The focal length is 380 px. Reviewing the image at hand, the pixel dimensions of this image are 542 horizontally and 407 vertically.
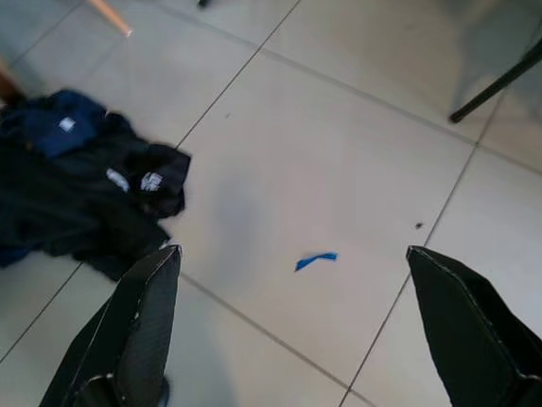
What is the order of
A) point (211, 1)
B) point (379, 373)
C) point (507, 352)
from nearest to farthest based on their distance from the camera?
point (507, 352), point (379, 373), point (211, 1)

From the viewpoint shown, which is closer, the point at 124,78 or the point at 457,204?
the point at 457,204

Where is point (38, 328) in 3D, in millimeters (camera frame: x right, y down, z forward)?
(-492, 265, 802)

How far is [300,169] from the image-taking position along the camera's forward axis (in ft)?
2.882

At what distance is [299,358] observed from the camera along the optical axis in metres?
0.719

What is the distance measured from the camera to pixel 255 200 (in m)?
0.861

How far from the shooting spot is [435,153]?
869mm

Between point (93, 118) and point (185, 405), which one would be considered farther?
point (93, 118)

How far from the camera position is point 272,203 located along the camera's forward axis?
85.3cm

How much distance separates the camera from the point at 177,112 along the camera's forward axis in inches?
38.24

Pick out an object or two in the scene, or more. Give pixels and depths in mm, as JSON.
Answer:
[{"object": "small blue scrap", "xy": [301, 264], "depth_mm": 794}]

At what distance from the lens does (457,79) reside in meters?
0.940

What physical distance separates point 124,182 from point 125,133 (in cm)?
13.7

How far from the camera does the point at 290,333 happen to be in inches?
29.08

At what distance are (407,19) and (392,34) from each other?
0.068 meters

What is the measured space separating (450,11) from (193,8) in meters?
0.712

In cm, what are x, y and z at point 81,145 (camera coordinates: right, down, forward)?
(-41.7, -12.8, 84.2)

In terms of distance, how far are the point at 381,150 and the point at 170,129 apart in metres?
0.511
